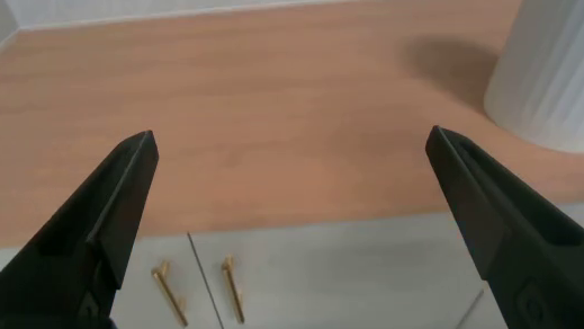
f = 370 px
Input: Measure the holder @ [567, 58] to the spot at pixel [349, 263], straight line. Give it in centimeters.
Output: Approximately 31.3 cm.
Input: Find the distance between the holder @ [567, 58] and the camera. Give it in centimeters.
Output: Approximately 38.2 cm.
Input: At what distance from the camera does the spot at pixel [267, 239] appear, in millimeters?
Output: Approximately 401 mm.
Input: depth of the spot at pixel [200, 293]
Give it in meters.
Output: Approximately 0.483 m.
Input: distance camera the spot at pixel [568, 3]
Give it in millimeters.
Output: Approximately 360 mm.
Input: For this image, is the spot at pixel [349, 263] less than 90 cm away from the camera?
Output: Yes.
